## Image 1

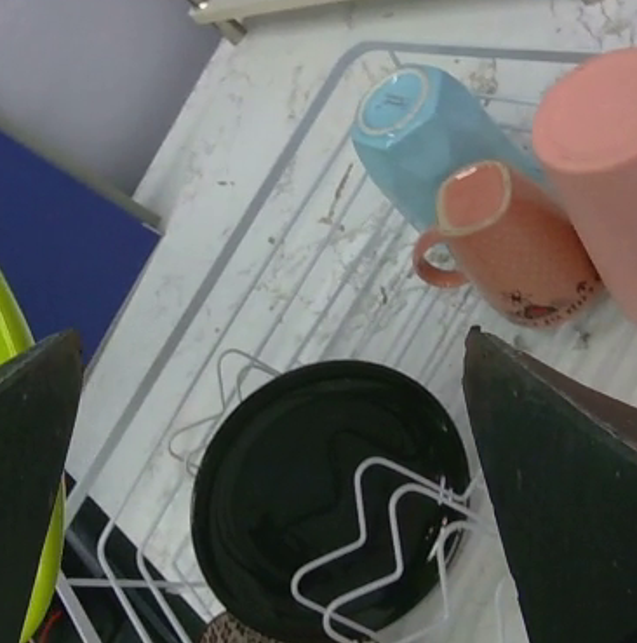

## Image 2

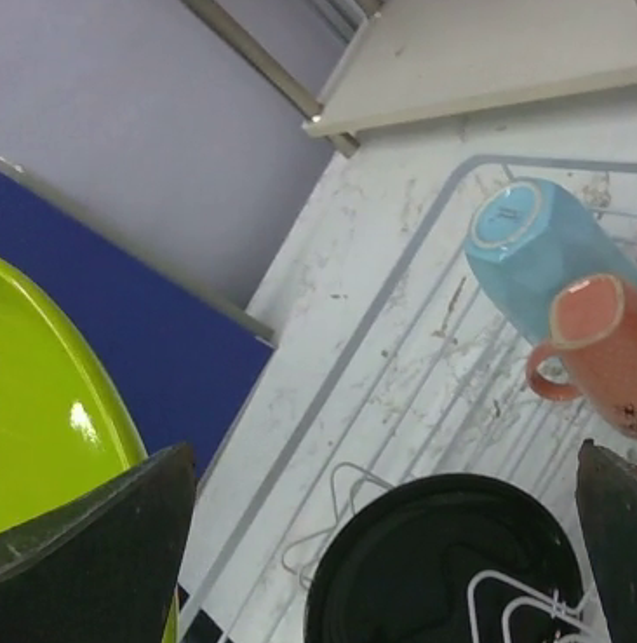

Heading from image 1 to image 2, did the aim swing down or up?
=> Up
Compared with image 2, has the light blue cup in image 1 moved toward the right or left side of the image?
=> Left
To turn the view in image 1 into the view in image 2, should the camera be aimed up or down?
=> Up
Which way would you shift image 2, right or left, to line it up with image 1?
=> Left
